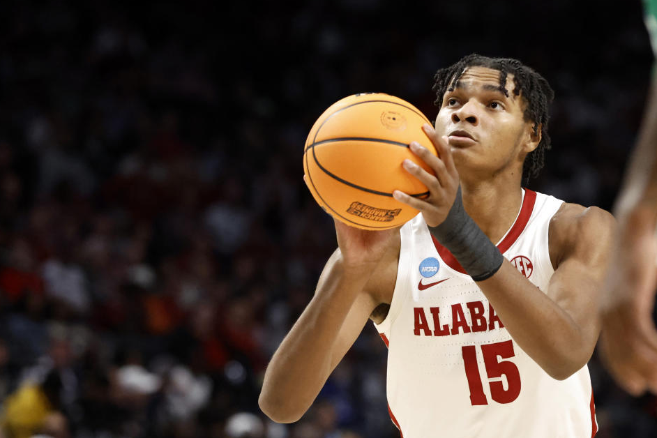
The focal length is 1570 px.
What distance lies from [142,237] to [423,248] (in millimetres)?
11240

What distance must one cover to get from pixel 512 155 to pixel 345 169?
1708mm

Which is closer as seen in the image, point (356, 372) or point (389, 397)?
point (389, 397)

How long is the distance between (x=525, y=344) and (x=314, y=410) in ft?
37.6

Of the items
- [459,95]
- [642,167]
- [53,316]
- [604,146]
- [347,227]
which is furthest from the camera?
[604,146]

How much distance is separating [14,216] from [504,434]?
11461 mm

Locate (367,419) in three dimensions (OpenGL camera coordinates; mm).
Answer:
(432, -2199, -17235)

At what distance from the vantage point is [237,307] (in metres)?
17.7

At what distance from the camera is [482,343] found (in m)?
6.44

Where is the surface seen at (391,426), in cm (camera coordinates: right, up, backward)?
(70, -230, -1739)

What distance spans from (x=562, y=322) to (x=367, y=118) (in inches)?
38.2

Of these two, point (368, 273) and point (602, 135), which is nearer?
point (368, 273)

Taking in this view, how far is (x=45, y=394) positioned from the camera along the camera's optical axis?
1412 centimetres

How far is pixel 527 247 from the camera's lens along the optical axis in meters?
6.62

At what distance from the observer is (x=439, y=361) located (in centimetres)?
659

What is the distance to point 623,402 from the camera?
18.4 metres

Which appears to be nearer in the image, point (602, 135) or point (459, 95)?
point (459, 95)

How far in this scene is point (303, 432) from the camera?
16.2 meters

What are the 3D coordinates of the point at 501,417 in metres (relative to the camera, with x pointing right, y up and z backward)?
(0.70, -0.80, -6.34)

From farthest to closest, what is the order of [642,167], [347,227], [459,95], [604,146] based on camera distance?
[604,146], [459,95], [347,227], [642,167]

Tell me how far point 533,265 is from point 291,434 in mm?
10006

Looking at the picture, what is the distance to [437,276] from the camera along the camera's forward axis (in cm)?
670

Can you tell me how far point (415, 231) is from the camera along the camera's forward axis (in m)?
7.09
